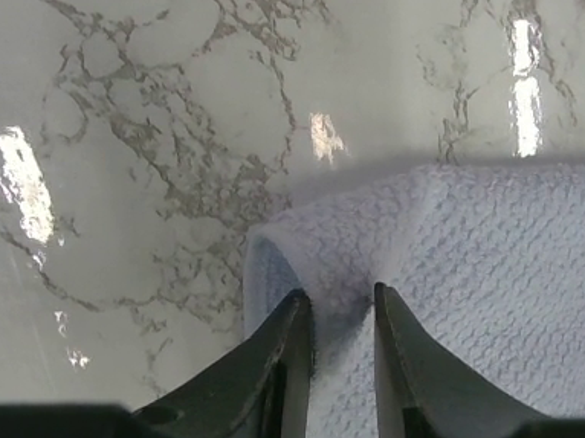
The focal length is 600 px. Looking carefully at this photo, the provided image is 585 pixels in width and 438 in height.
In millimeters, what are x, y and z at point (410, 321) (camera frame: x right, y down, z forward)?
(23, 20, 117)

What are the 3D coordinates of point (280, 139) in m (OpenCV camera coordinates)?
(-0.003, -0.021, 0.158)

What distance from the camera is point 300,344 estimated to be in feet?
0.443

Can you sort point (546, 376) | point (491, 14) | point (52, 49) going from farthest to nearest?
point (546, 376), point (491, 14), point (52, 49)

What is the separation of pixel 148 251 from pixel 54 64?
0.050 metres

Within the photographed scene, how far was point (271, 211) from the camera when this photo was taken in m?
0.163

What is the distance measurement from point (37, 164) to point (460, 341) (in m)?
0.127

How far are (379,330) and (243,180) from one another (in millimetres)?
53

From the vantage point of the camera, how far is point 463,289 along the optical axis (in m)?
0.173

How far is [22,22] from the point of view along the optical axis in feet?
0.447

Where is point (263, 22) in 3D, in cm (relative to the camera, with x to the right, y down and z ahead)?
(-0.7, -4.8, 14.9)

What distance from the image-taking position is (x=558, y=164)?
0.182m

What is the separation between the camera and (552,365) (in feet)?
0.637

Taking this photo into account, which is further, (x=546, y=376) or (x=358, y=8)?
(x=546, y=376)

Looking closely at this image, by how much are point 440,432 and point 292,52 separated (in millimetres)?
112

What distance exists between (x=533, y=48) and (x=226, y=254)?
10.6 cm

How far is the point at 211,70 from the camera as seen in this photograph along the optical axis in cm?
14.9

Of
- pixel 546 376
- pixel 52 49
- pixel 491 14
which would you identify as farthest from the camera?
pixel 546 376

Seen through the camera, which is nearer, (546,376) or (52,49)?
(52,49)

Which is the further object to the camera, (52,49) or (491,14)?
(491,14)

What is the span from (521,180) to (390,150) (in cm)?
4.1

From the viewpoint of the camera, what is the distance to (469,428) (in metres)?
0.067

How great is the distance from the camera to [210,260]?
163mm
